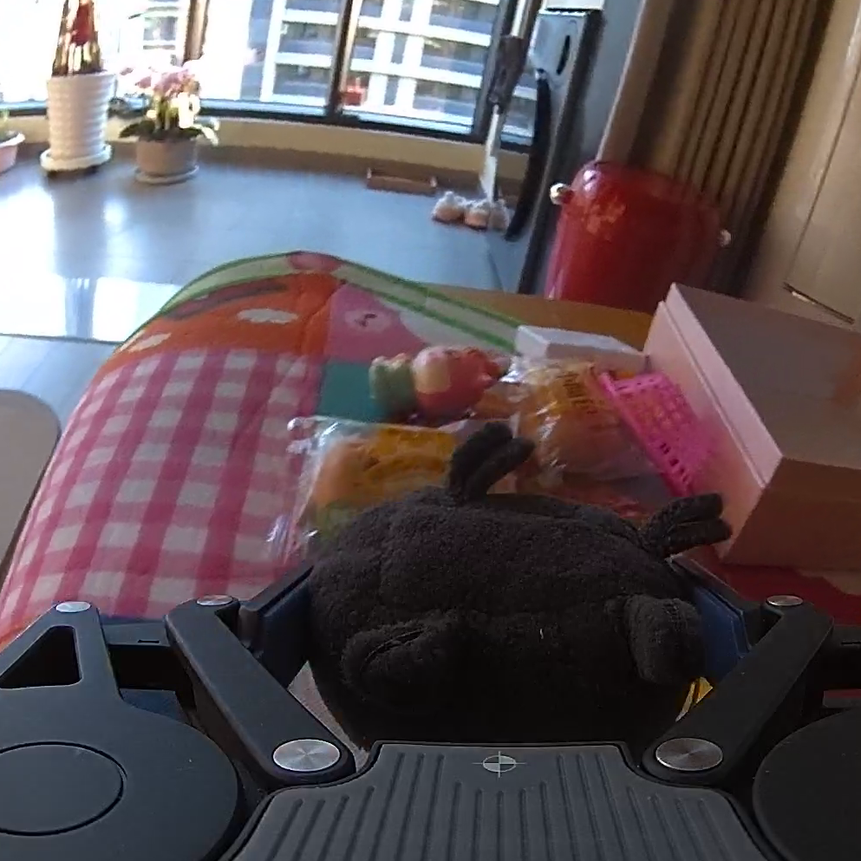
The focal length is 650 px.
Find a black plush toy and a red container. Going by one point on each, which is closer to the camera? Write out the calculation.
Black plush toy: pixel (468, 615), depth ≈ 10.3 cm
Red container: pixel (636, 235), depth ≈ 94.4 cm
Depths: 10.3 < 94.4
Closer: black plush toy
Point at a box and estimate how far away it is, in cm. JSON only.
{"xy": [800, 481], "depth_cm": 28.7}
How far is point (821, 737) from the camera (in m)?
0.059
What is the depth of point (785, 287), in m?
1.013
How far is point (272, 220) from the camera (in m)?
2.030
